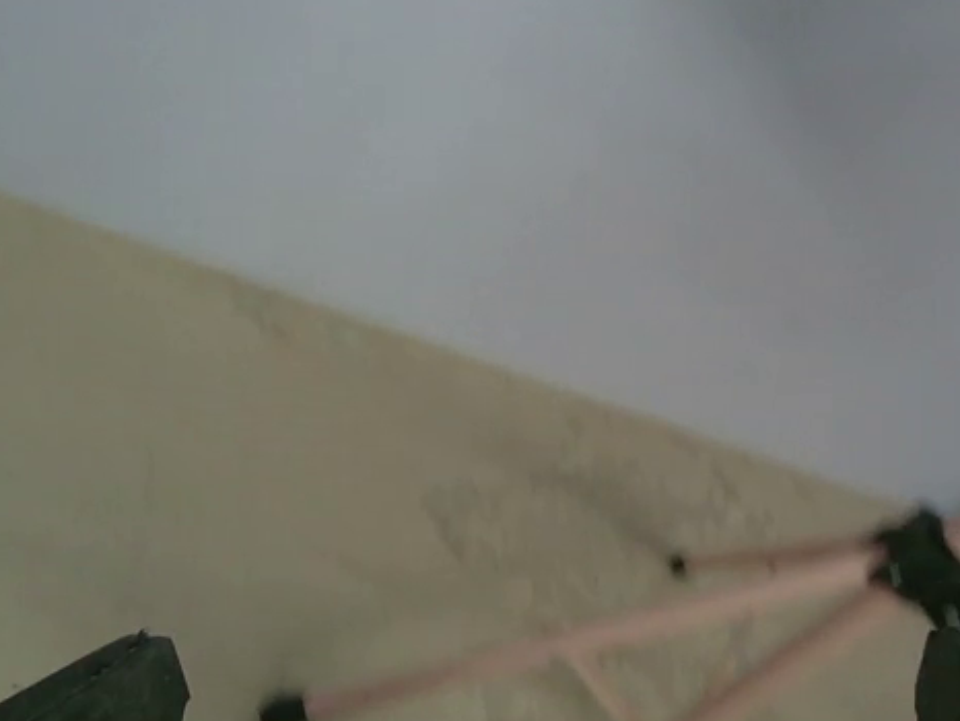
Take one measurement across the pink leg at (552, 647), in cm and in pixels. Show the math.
True size ≈ 27.8 cm
Edges: (305, 711), (874, 564)
Apparent size = √((874 − 305)² + (711 − 564)²) = 588 px
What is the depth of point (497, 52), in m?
0.53
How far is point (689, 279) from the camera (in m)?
0.68
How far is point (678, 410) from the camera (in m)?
0.80
